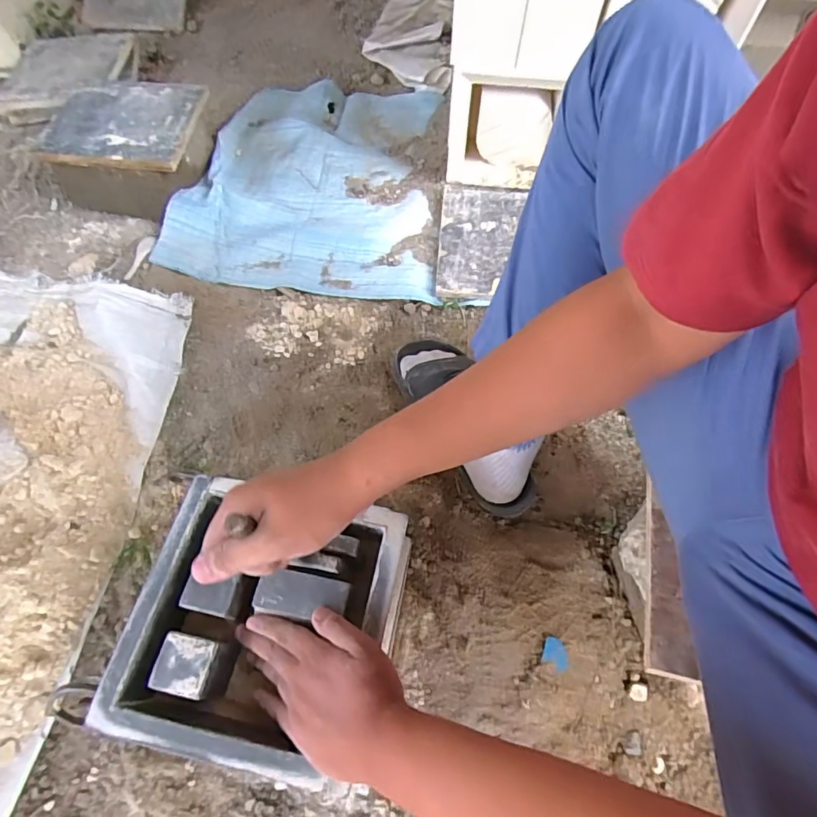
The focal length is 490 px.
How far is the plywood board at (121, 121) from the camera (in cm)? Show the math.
Endpoints: (36, 152), (209, 92)
Physical size: about 32.5 cm
Apparent size = sqrt((209 - 36)^2 + (152 - 92)^2) = 183 px
Depth = focal length * physical size / apparent size = 490 * 32.5 / 183 = 87.0 cm
